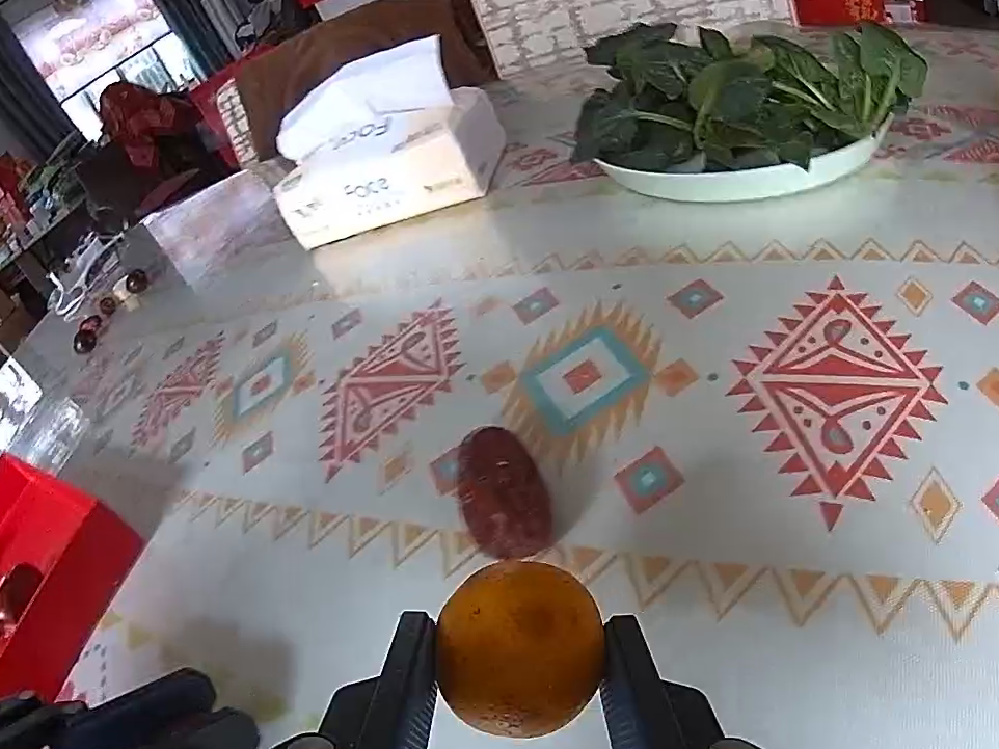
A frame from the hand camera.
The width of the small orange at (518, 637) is 2.9 cm.
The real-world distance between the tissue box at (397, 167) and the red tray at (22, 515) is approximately 35.7 cm.
